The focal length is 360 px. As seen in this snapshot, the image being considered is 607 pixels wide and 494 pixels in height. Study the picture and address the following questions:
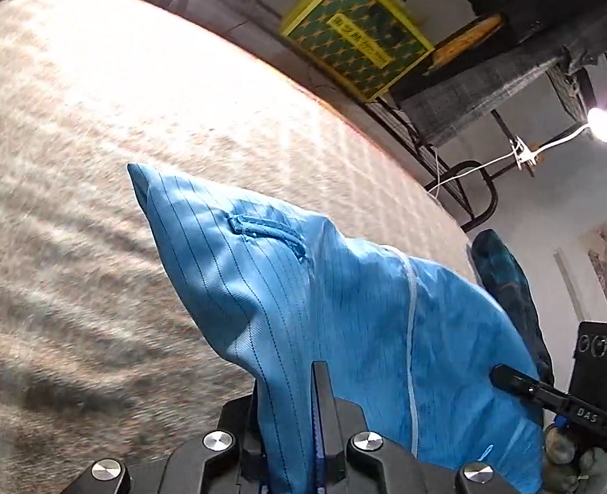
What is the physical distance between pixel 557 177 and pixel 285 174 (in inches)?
72.59

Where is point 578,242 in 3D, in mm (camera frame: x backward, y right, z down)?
(-1296, 1257, -56)

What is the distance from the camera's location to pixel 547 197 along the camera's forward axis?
5.091 feet

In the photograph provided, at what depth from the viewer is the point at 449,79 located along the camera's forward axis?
0.88 m

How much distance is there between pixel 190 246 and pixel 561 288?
65.06 inches

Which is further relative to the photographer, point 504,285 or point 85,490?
point 504,285

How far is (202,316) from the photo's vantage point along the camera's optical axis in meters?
0.11

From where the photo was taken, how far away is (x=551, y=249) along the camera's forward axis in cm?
141.0

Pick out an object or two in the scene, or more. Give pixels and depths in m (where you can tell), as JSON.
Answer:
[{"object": "yellow-green crate", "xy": [359, 33], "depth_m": 0.854}, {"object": "dark blue garment", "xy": [506, 285], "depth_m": 0.590}, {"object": "large blue garment", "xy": [347, 320]}]

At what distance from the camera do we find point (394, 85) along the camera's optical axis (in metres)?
1.00

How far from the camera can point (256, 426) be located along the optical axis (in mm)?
92

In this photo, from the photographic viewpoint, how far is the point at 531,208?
160.8cm

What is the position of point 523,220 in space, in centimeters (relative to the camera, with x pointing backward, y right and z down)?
(-162.0, 114.1, -16.3)

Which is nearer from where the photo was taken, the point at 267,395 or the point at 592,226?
the point at 267,395

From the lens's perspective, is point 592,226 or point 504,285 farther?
point 592,226

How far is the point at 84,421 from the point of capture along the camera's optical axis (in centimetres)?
12.7

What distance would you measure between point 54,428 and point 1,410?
0.03 m

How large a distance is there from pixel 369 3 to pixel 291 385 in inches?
39.09
